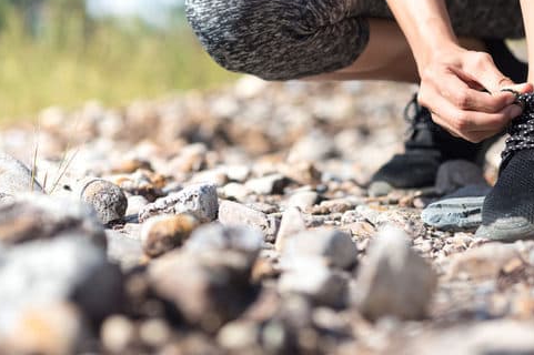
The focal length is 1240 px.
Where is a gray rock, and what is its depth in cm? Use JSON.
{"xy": [44, 283], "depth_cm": 68.4}
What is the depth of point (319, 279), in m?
0.75
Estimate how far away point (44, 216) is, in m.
0.78
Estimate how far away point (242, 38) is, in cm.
112.4
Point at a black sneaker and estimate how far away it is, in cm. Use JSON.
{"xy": [437, 138], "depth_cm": 126.2}
